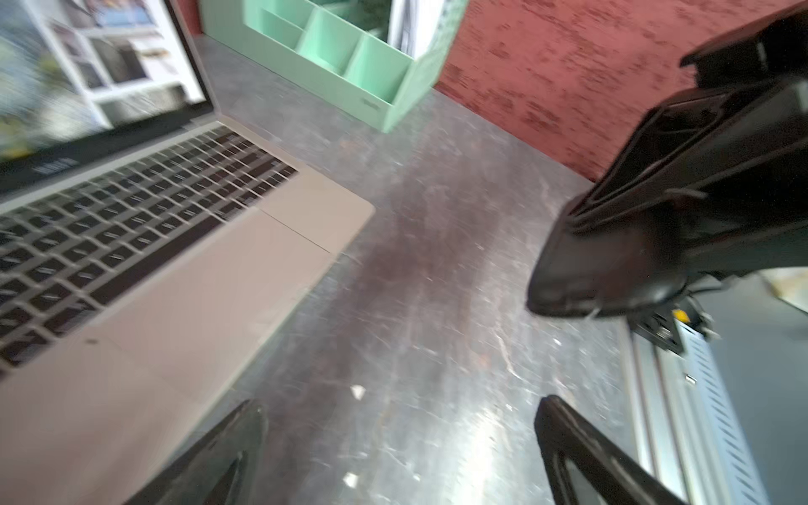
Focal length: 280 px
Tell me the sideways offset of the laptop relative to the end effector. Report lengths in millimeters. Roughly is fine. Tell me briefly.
It's 183 mm to the left.
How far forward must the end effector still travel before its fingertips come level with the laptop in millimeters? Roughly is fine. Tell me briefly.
It's 147 mm.
